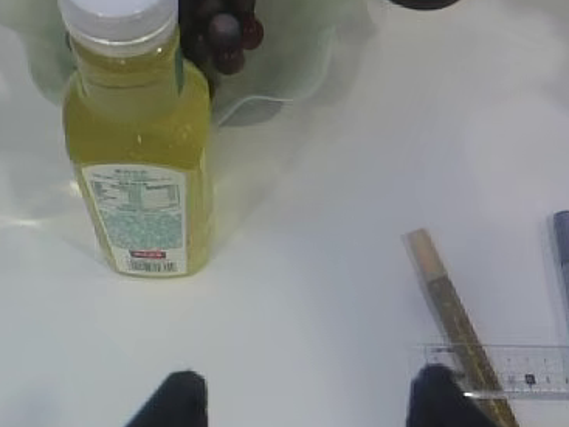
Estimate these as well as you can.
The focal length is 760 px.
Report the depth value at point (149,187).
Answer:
0.332 meters
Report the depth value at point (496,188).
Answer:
0.473 meters
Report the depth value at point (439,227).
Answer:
0.457 meters
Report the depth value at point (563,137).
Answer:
0.494 meters
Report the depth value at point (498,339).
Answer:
0.427 meters
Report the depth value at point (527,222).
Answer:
0.463 meters
